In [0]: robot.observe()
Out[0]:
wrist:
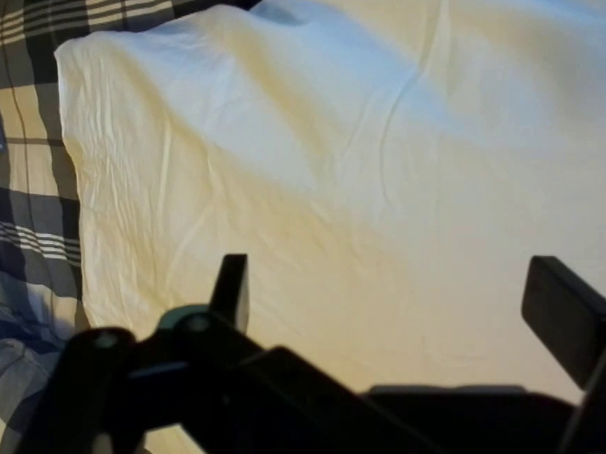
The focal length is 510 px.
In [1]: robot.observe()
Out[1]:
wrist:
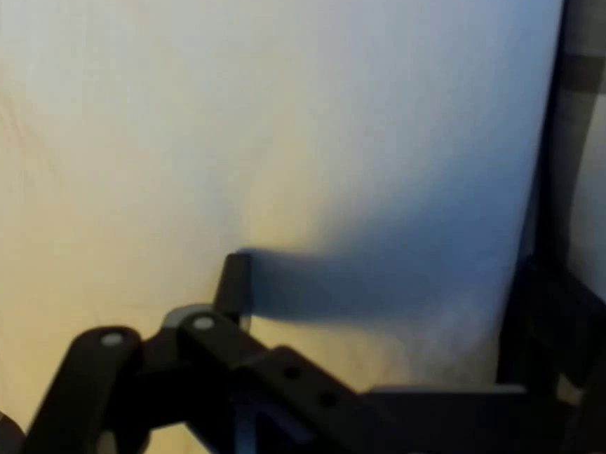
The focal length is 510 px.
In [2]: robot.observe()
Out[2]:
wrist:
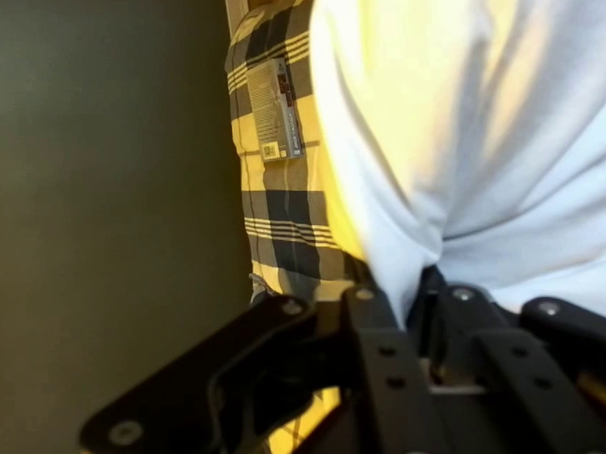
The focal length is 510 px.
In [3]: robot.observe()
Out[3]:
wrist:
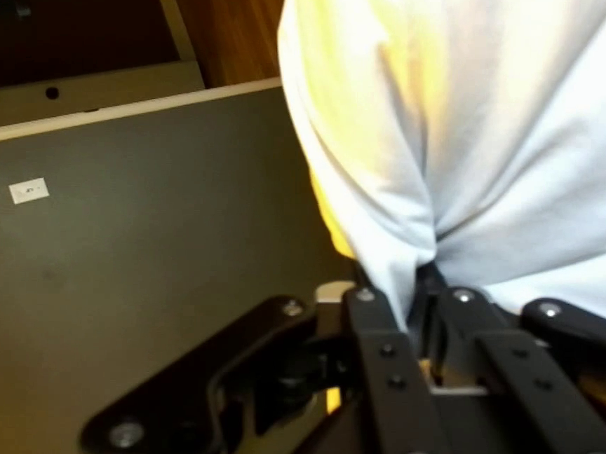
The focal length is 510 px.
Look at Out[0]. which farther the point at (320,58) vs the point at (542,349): The point at (320,58).
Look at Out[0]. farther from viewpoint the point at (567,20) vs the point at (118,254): The point at (118,254).
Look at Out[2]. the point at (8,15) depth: 1964mm.
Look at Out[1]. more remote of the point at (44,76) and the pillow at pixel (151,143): The point at (44,76).
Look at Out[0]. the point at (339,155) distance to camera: 294mm.
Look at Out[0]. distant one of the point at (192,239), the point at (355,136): The point at (192,239).
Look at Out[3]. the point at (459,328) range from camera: 115mm.
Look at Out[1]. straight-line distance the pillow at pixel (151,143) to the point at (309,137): 52mm.
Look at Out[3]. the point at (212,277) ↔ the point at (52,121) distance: 886mm.
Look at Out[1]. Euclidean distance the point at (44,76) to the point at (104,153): 44mm.
